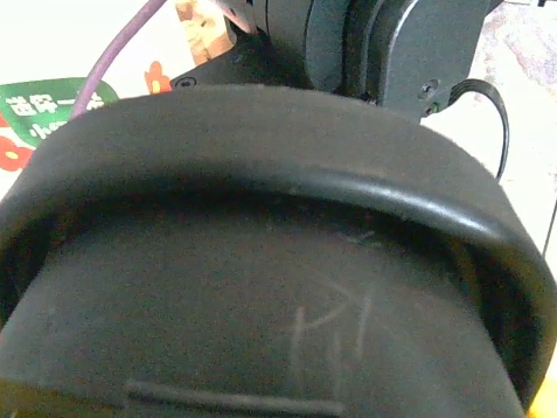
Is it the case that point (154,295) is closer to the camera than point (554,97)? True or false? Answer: true
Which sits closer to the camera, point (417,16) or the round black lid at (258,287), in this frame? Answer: the round black lid at (258,287)
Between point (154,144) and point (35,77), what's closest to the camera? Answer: point (154,144)
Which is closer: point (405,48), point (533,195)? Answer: point (405,48)
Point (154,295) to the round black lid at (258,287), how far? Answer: 0.012 metres
